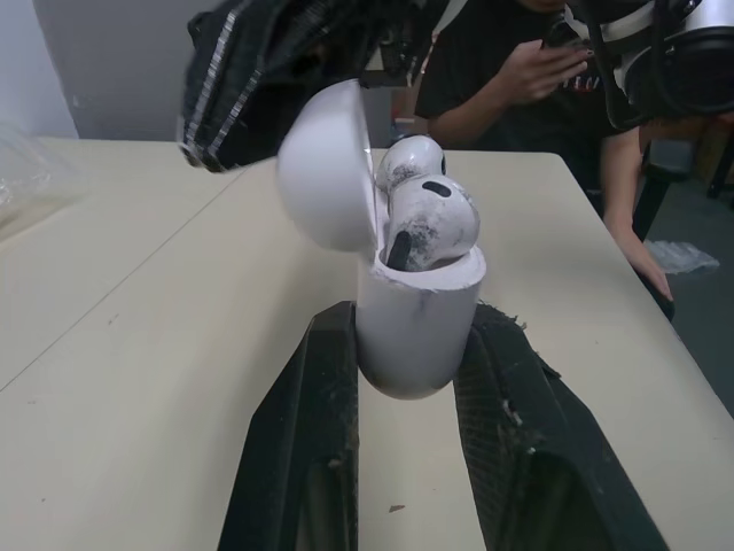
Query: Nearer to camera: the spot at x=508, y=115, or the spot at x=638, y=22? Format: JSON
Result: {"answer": "spot at x=638, y=22"}
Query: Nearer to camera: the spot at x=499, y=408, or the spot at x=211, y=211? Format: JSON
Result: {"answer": "spot at x=499, y=408"}
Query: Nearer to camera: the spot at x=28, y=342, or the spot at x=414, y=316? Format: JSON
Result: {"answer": "spot at x=414, y=316"}
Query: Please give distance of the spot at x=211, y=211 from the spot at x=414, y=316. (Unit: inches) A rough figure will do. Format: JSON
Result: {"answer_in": 16}
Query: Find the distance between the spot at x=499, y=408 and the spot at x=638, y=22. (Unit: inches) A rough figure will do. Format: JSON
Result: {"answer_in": 10}
